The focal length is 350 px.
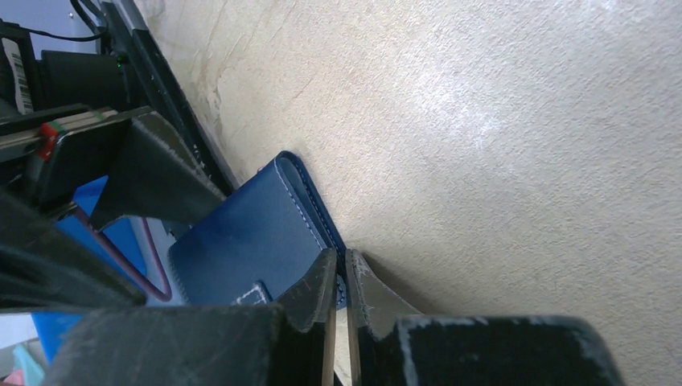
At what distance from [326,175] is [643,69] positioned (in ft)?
0.369

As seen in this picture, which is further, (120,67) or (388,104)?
(120,67)

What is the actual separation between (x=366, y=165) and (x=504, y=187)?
0.055 m

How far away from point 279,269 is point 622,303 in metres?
0.128

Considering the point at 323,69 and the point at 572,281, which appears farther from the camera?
the point at 323,69

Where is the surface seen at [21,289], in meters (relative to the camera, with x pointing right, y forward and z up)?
(-0.131, 0.139, -0.037)

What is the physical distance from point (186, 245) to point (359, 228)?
10.9 centimetres

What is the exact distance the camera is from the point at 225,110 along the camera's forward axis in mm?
219

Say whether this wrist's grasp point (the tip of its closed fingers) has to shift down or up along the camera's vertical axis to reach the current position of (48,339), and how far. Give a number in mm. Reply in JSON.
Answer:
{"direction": "down", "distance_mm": 141}

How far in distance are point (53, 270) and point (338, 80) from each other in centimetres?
12.9

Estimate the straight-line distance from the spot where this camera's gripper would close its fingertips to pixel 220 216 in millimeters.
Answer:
76

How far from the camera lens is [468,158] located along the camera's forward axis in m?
0.106

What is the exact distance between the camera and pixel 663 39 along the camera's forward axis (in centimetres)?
7.0

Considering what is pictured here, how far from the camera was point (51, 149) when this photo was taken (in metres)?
0.163

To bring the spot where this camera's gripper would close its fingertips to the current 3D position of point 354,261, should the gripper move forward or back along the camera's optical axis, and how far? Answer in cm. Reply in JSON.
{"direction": "back", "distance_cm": 2.5}

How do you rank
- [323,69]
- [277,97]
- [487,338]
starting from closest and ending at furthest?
[487,338] < [323,69] < [277,97]

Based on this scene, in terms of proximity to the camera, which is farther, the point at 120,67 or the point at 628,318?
the point at 120,67

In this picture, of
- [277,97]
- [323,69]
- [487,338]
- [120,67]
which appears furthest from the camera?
[120,67]

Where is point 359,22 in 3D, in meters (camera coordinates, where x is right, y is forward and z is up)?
(0.005, 0.127, 0.064)

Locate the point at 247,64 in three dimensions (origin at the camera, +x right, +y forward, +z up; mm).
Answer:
(-55, 190, 73)

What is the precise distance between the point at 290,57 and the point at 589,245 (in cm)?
13.8

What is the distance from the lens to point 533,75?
89 millimetres

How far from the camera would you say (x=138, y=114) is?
0.648 feet

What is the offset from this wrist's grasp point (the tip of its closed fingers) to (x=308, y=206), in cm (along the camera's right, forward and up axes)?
(-1.6, 1.0, 2.2)

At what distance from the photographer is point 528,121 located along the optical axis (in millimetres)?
92

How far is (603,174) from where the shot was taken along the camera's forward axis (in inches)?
3.23

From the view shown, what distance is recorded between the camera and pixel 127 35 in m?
0.315
